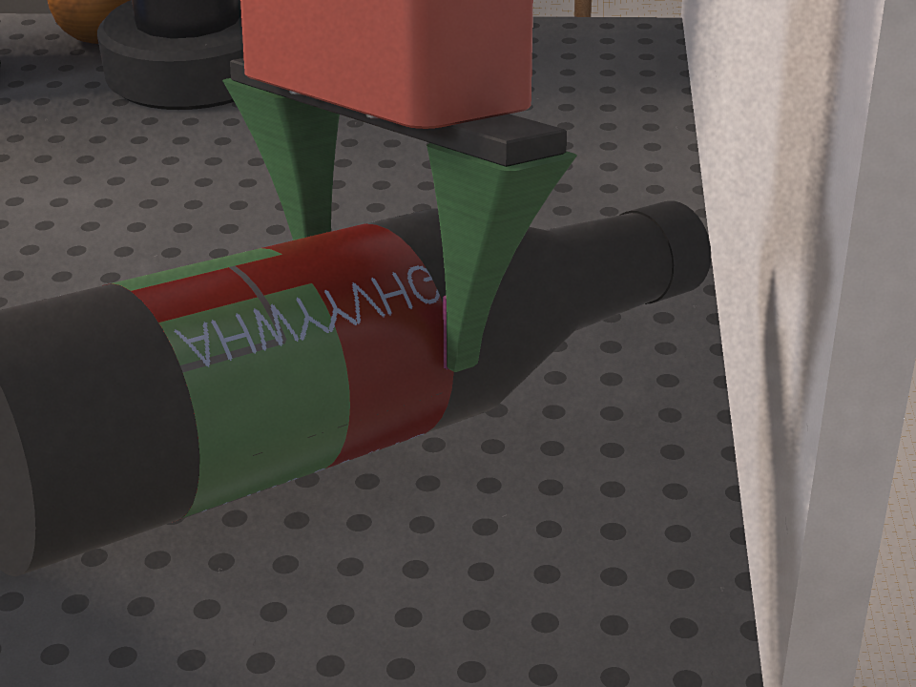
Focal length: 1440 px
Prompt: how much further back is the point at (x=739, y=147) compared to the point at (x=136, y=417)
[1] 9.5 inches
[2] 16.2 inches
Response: [1]

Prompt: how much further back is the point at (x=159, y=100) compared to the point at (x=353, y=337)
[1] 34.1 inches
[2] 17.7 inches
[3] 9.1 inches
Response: [2]

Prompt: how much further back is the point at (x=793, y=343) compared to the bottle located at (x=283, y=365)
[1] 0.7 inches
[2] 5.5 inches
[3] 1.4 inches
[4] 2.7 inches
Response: [4]

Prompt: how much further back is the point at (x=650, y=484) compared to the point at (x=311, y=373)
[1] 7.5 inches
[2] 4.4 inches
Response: [1]

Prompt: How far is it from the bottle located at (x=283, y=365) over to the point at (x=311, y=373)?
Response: 0.3 inches.

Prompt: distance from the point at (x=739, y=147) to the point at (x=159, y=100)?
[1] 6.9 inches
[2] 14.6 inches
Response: [2]

